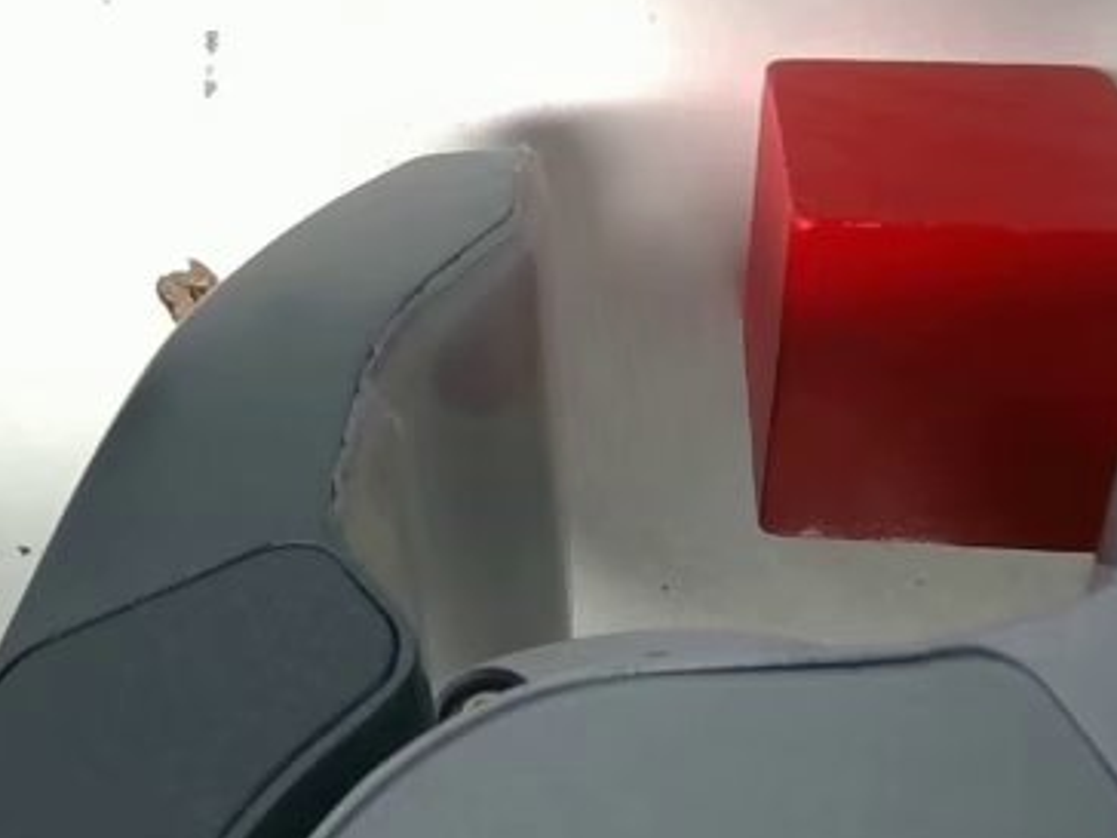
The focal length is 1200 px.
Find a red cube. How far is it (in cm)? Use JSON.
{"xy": [977, 237], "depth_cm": 10.8}
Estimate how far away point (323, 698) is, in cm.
6.7
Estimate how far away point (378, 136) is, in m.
0.154
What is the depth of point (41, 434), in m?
0.186
